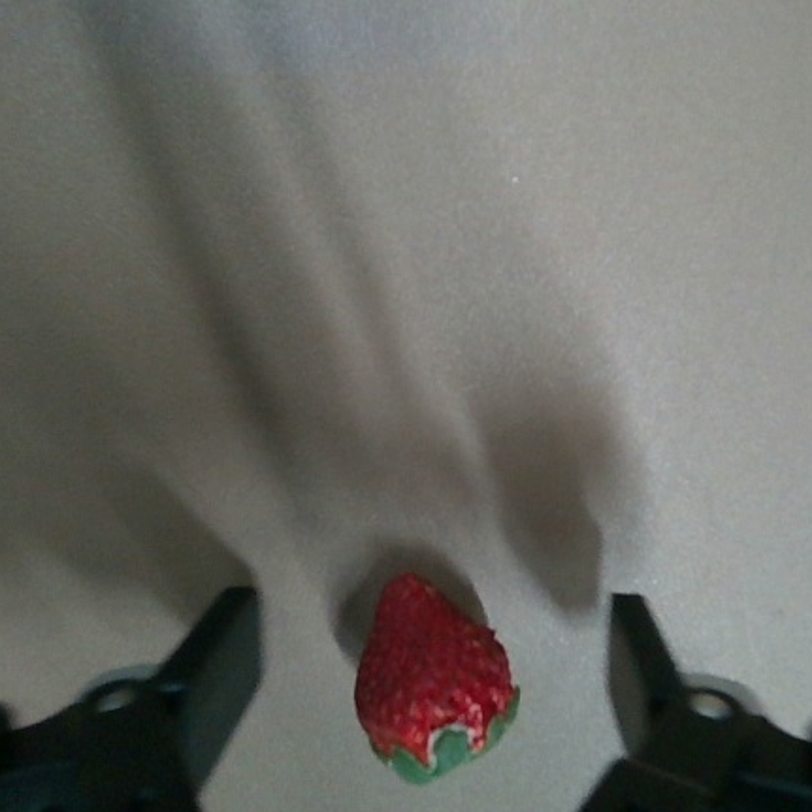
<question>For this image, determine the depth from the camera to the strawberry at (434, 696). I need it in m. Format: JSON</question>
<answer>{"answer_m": 0.130}</answer>
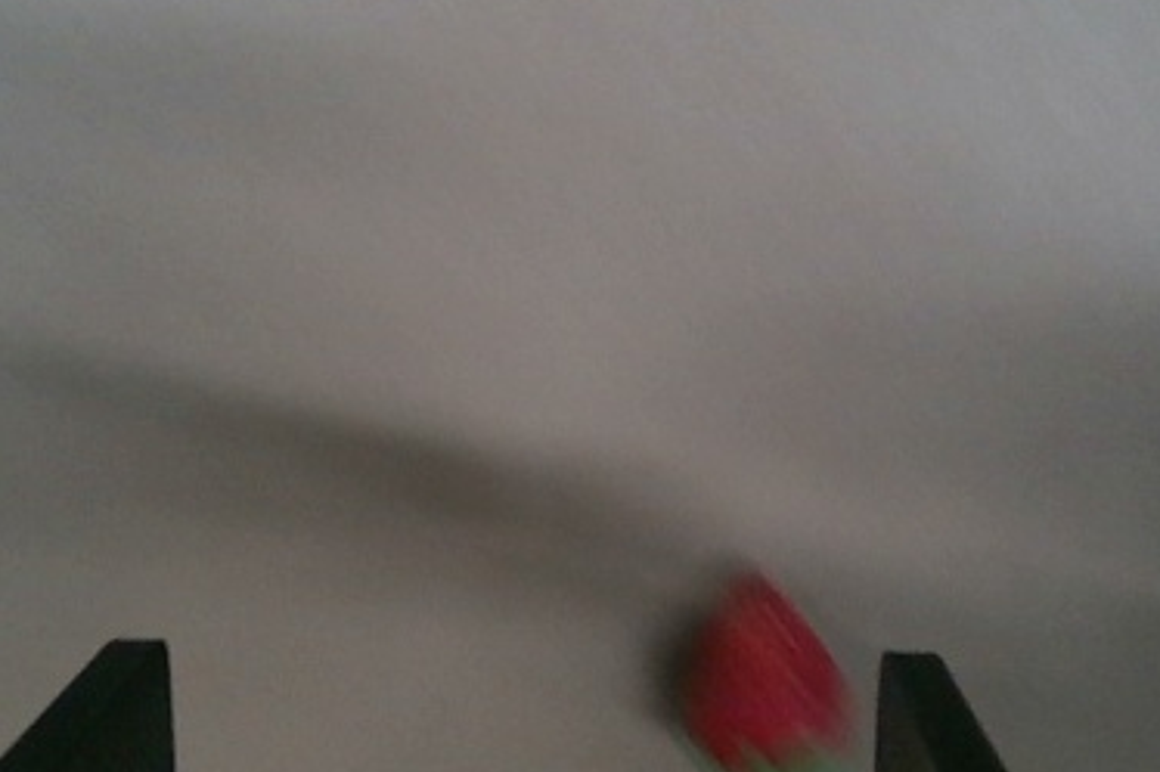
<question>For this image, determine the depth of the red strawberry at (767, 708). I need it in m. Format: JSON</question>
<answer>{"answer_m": 0.214}</answer>
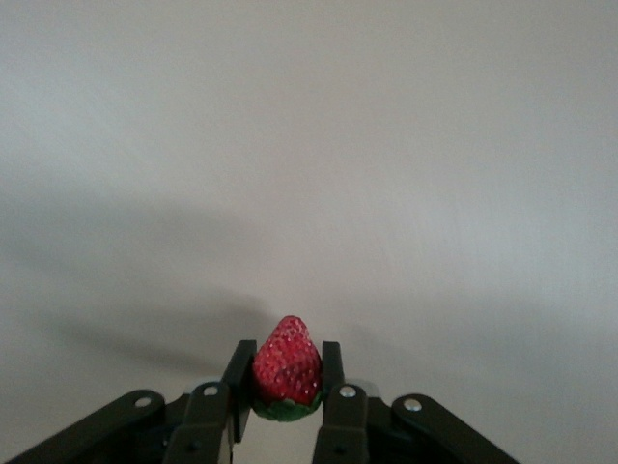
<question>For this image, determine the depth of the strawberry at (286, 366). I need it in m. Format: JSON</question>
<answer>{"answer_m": 0.132}</answer>
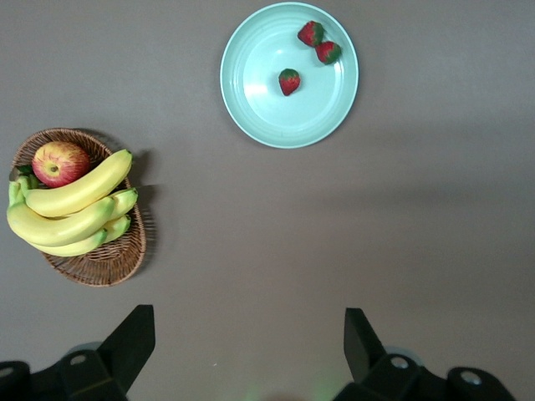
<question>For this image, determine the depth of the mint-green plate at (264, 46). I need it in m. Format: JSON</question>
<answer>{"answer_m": 0.474}</answer>
